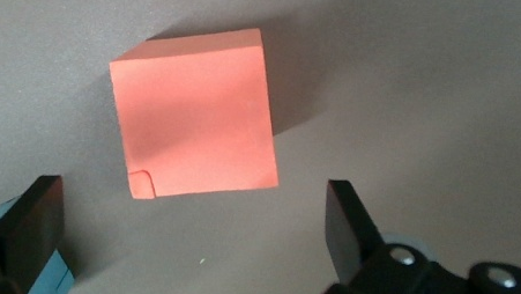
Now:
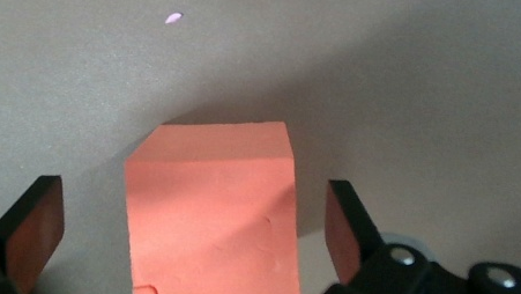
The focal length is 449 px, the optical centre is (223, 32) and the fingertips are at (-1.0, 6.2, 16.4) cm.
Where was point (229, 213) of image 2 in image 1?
[208, 100]
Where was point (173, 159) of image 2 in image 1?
[155, 56]
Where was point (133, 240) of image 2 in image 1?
[124, 132]
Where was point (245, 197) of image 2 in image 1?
[221, 84]
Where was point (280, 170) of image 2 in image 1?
[250, 58]
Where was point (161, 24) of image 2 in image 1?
out of view
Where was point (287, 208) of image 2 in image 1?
[258, 92]
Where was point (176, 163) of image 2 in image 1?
[158, 59]
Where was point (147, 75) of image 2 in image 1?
out of view
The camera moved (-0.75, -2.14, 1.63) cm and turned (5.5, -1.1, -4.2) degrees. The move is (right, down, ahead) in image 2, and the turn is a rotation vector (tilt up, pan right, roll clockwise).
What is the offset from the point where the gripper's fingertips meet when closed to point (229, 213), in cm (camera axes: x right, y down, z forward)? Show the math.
In image 1: (208, 100)
Lens distortion: small
Without the rotation = (208, 100) rotated by (-5.5, 1.1, 4.2) degrees = (210, 144)
Shift in y = 144 − 213 = -69 px
Pixels from centre = 144 − 32 = 112 px
Depth = (focal length × move down − pixels from centre × move ahead) / shift = (449 × (-2.14) − 112 × 1.63) / (-69) = (-960.86 − 182.56) / (-69) = -1143.42 / (-69) = 16.6 cm
Right of the camera = (x − centre x) × depth / focal length = (229 − 223) × 16.6 / 449 = 0.2 cm
Down from the camera = (y − centre y) × depth / focal length = (213 − 32) × 16.6 / 449 = 6.7 cm
Offset = (right, down, depth) − fingertips = (0.2, 6.7, 16.6) − (-1.0, 6.2, 16.4) = (1.2, 0.5, 0.2) cm
Would closing now pinch that exact spot? yes
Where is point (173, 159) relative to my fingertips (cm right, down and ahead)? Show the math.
In image 1: (155, 56)
Lens distortion: small
Without the rotation = (155, 56) rotated by (-5.5, 1.1, 4.2) degrees = (160, 95)
Shift in y = 95 − 159 = -64 px
Pixels from centre = 95 − 32 = 63 px
Depth = (focal length × move down − pixels from centre × move ahead) / shift = (449 × (-2.14) − 63 × 1.63) / (-64) = (-960.86 − 102.69) / (-64) = -1063.55 / (-64) = 16.6 cm
Right of the camera = (x − centre x) × depth / focal length = (173 − 223) × 16.6 / 449 = -1.8 cm
Down from the camera = (y − centre y) × depth / focal length = (159 − 32) × 16.6 / 449 = 4.7 cm
Offset = (right, down, depth) − fingertips = (-1.8, 4.7, 16.6) − (-1.0, 6.2, 16.4) = (-0.8, -1.5, 0.2) cm
Would closing now pinch that exact spot? maybe
